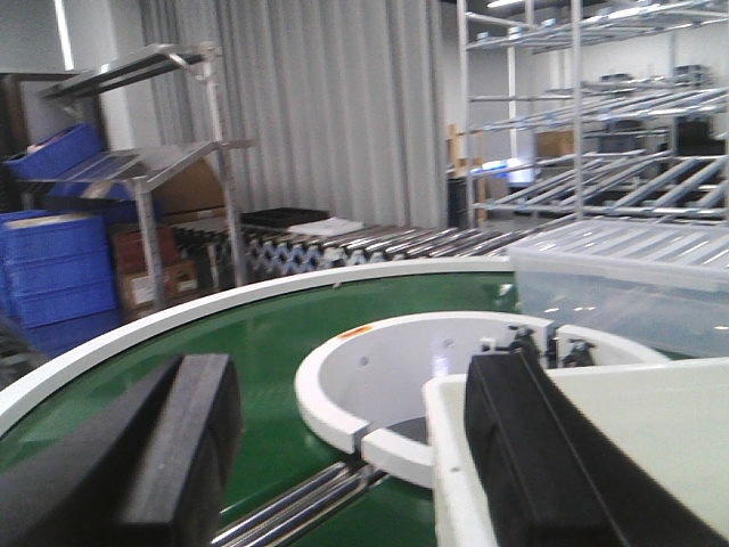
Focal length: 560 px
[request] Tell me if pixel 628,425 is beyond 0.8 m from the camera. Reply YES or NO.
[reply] NO
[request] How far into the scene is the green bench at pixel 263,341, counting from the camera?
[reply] 1.30 m
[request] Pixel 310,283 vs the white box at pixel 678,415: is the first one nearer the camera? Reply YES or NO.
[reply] NO
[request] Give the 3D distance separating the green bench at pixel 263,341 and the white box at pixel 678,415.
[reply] 0.94 m
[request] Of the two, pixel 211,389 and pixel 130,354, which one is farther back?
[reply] pixel 130,354
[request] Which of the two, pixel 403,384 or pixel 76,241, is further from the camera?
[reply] pixel 76,241
